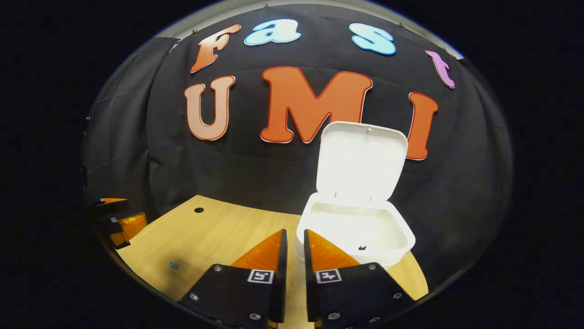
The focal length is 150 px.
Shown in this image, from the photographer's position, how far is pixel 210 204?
68.4cm

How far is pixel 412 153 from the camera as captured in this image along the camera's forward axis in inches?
16.36

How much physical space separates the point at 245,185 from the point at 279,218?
0.232 m

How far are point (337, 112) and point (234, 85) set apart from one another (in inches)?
14.55

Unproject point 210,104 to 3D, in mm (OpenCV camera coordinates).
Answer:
(-329, -289, 459)

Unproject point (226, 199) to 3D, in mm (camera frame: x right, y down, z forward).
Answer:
(-351, 183, 709)

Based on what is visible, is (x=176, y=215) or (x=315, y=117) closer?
(x=315, y=117)

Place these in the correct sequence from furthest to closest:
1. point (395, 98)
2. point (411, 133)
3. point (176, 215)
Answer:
point (176, 215), point (411, 133), point (395, 98)

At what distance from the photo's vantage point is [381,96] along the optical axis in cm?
35.2

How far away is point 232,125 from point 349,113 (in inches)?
16.29

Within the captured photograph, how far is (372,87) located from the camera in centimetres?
34.2

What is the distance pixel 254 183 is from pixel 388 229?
1.736 ft

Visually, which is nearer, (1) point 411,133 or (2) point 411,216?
(1) point 411,133

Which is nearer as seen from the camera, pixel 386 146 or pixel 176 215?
pixel 386 146

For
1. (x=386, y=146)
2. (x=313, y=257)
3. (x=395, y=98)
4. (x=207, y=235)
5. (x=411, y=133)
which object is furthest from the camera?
(x=207, y=235)

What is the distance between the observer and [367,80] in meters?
0.333

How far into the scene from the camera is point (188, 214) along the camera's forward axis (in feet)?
1.844

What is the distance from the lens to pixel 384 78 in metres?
0.316

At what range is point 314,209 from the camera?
331mm

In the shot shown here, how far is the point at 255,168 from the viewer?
1.862ft

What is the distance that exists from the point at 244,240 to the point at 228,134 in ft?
1.535

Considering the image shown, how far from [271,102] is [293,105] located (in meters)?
0.075

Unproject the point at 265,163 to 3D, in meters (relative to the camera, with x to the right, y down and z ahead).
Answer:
(-0.104, -0.025, 0.547)
